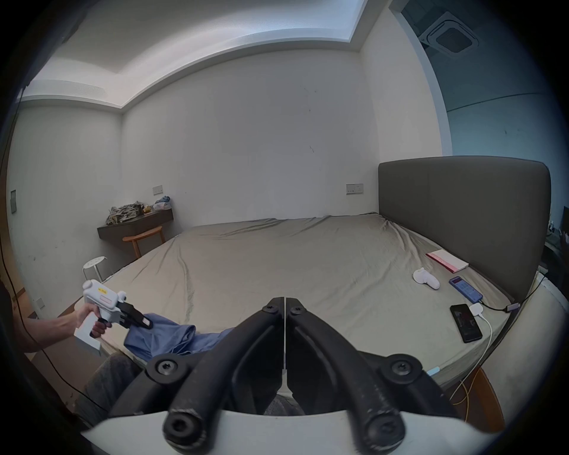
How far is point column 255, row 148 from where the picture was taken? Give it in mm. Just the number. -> 1469
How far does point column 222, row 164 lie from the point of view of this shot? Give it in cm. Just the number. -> 152.7
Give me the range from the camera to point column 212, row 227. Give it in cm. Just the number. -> 160.3
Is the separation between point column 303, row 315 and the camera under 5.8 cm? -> No.
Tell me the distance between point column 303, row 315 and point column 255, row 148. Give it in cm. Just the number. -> 162.4
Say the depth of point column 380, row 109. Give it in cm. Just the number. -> 115.7
